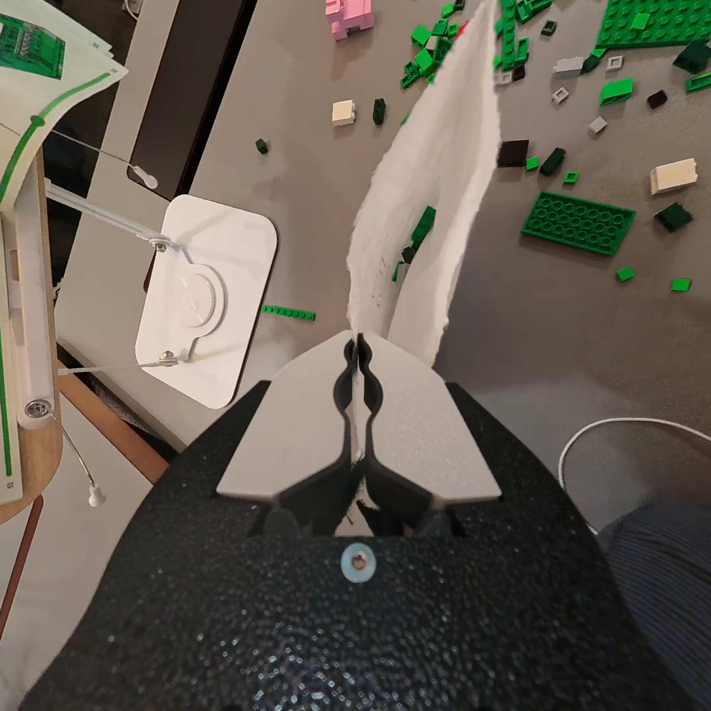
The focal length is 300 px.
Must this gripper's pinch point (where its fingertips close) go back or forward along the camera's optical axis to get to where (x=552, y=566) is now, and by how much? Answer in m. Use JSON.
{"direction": "back", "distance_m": 0.091}

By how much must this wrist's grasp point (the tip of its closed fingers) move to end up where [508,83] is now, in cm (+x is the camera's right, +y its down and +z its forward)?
(12.2, -20.8, 9.4)

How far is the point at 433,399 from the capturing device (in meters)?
0.089

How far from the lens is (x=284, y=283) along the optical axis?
1.044ft

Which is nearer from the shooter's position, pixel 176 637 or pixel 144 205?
pixel 176 637

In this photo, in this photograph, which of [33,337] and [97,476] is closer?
[33,337]

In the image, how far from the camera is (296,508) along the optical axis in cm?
6.6

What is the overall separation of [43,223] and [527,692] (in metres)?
0.316

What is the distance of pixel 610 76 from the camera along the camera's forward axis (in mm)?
217

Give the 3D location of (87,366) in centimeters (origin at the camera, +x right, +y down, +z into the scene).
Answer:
(-39.2, 1.6, 43.5)

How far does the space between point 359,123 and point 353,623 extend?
35.4cm

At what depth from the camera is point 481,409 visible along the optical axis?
0.086 m

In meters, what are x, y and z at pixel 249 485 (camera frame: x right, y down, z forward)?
(-0.023, 0.028, 0.065)

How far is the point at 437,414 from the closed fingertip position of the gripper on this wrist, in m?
0.069

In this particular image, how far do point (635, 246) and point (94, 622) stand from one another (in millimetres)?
320

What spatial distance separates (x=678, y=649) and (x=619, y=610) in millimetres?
152

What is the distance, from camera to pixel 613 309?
0.221 meters

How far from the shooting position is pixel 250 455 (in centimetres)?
7.2

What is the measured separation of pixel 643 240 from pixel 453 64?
0.681 feet

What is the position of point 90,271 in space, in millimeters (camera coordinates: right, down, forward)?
(-377, -119, 424)

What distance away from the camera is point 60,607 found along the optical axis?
40.2 centimetres

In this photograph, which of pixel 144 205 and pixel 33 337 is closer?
pixel 33 337

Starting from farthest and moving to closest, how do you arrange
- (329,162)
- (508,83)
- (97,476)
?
(97,476), (329,162), (508,83)

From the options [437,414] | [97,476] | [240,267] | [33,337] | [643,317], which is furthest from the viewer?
[97,476]

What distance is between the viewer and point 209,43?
33.9 cm

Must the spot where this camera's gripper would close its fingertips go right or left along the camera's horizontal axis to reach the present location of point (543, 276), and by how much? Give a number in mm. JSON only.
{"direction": "right", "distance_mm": 148}

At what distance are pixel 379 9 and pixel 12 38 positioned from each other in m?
0.278
